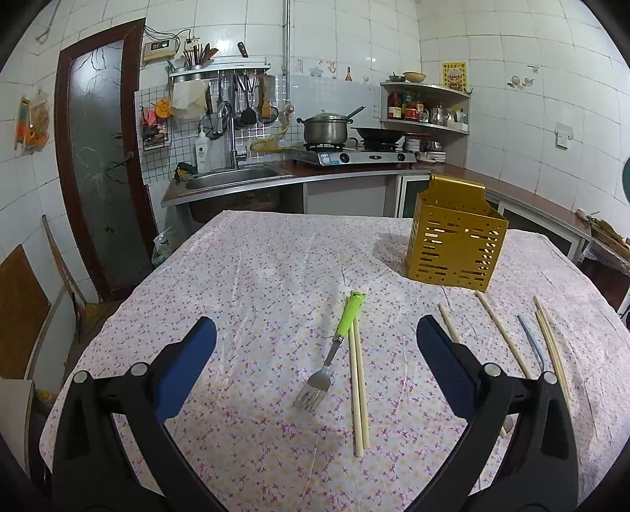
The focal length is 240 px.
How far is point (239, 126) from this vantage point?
1215mm

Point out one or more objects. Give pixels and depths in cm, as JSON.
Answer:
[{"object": "fork", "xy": [335, 346], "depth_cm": 26.7}]

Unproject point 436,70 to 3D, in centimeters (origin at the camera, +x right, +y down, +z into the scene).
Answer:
(110.2, -164.4, 153.7)

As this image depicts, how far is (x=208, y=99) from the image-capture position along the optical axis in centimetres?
111.2

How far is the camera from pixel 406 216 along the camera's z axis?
4.928 ft

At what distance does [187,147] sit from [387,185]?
1230mm

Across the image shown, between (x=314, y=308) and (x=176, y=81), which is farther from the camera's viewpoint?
(x=176, y=81)

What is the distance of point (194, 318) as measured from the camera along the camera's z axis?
29.7 centimetres

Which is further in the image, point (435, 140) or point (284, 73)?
point (435, 140)

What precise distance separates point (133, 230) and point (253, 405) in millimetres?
1571

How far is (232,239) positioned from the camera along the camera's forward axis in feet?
1.624

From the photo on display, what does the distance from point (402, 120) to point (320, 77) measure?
28.21 inches

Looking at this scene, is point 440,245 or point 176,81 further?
point 176,81

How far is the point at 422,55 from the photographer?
1580 mm

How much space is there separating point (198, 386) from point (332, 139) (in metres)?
1.276

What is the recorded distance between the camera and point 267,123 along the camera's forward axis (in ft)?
4.452

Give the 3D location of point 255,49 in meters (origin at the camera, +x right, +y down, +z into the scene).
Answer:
(-0.372, -1.271, 1.101)

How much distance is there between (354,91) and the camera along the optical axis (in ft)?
5.045
